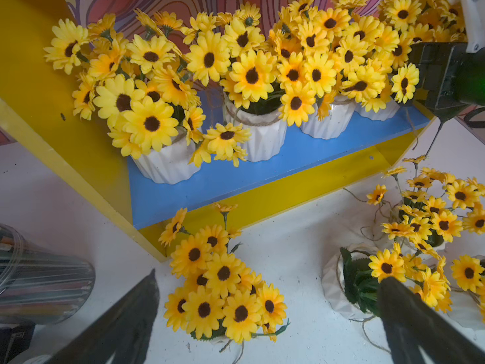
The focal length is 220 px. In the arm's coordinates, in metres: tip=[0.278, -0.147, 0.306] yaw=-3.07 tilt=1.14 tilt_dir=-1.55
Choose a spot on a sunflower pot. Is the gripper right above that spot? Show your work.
Sunflower pot: at (222, 294)
Going straight down, the gripper lands at: (251, 322)
Error right in the picture ~ -0.028 m
Error up in the picture ~ 0.019 m
Picture right, in the arm's axes = (cos(yaw), sin(yaw)) = (cos(-3.07), sin(-3.07)) = (-0.997, -0.072)
Picture up, in the arm's axes = (-sin(yaw), cos(yaw)) = (0.072, -0.997)
Move = error right * picture right + error up * picture up = -0.028 * (-0.997, -0.072) + 0.019 * (0.072, -0.997) = (0.029, -0.017) m
Target = tip + move = (0.278, -0.147) + (0.029, -0.017) = (0.307, -0.164) m
Distance to move = sqrt(0.029**2 + (-0.017)**2) = 0.034 m
Lined up (within 0.02 m)? 0.034 >= 0.02, so no
